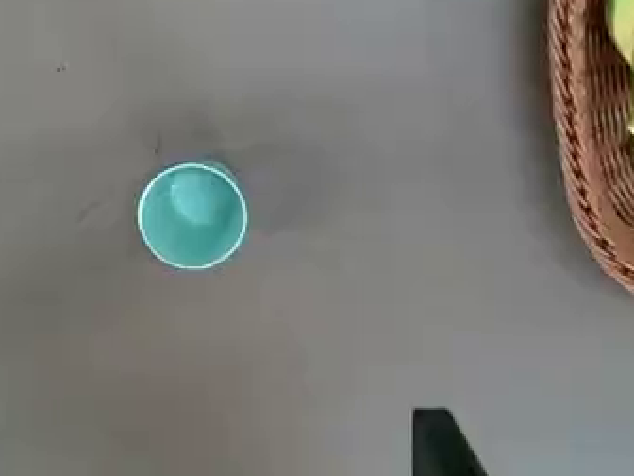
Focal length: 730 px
| the green cup at pixel <189, 216> z-depth | 0.59 m |
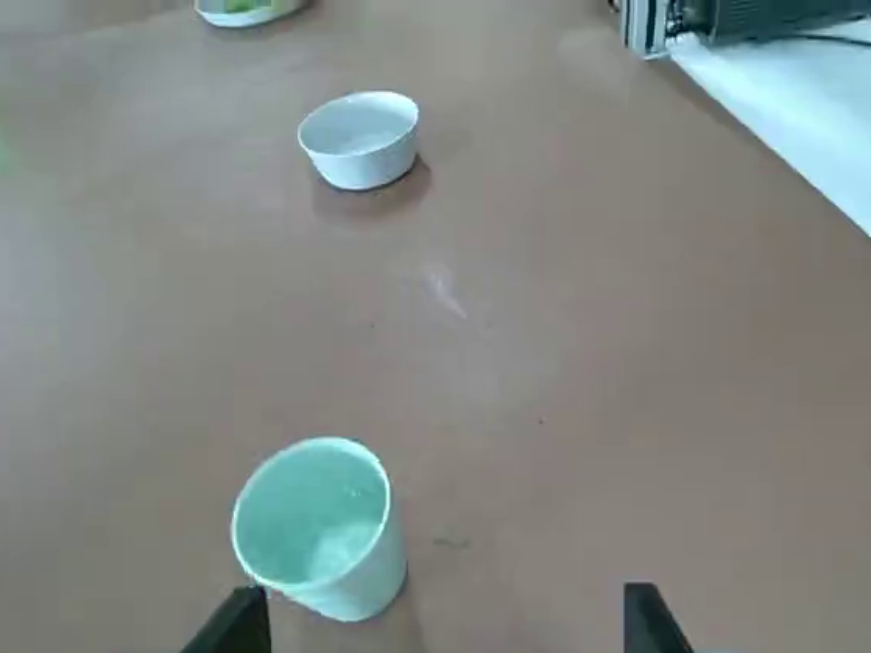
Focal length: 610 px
| the green cup at pixel <315, 530> z-depth | 0.34 m |
